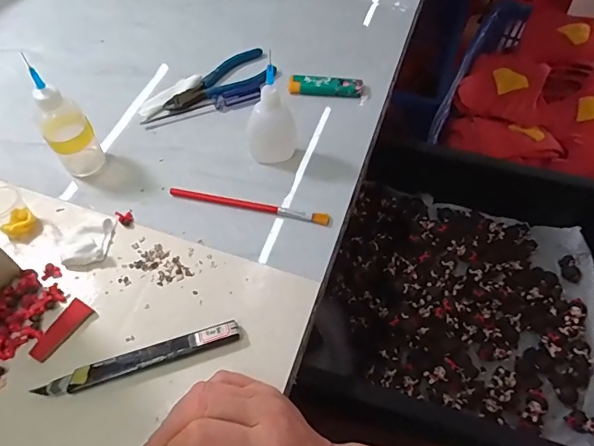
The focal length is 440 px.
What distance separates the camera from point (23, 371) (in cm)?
31.9

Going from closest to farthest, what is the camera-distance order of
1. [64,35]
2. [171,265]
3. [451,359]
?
[171,265]
[64,35]
[451,359]

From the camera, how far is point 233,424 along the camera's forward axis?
24.1 centimetres

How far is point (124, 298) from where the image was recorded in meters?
0.352

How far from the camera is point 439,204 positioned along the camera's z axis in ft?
2.484

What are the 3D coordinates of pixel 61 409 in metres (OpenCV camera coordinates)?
(-0.161, 0.127, 0.302)

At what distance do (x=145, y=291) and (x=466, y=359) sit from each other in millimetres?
445

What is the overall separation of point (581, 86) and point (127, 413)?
1134 millimetres

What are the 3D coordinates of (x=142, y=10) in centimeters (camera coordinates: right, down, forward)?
(-19.6, -26.9, 56.2)

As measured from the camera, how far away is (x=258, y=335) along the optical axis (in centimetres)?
33.7

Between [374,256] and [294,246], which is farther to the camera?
[374,256]

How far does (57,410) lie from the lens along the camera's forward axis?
0.302 m

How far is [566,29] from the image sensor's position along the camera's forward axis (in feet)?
3.446

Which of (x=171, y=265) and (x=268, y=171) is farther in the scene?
(x=268, y=171)

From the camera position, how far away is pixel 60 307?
1.134ft

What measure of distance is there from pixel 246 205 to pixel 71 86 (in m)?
0.244

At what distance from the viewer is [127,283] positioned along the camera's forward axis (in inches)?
14.12

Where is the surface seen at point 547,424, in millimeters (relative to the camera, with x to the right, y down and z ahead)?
(329, 265, 585)

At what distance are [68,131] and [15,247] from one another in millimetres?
108

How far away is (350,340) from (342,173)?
11.59 inches

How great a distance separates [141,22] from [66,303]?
0.371 m

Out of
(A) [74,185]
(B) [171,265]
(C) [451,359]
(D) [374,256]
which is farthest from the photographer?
(D) [374,256]

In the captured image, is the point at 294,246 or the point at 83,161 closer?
the point at 294,246
